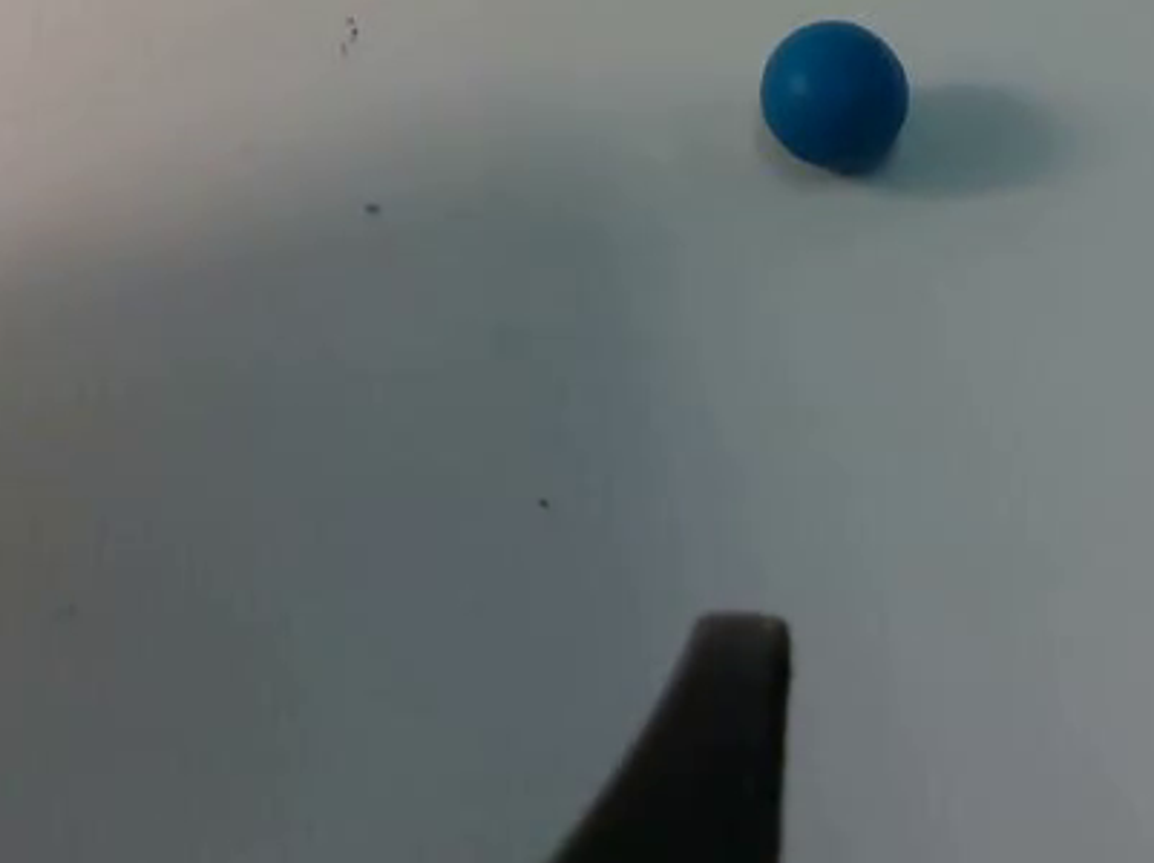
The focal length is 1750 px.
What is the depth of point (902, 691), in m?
0.421
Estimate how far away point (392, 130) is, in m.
0.548
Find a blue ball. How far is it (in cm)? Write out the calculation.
Location: (836, 90)
Edge pixels: (763, 68), (906, 121)
Size in pixels = √((906 − 763)² + (121 − 68)²) = 153 px
Physical size ≈ 4.4 cm
Depth = focal length × physical size ÷ size in pixels = 1750 × 4.4 ÷ 153 = 50.3 cm
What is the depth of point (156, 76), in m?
0.568
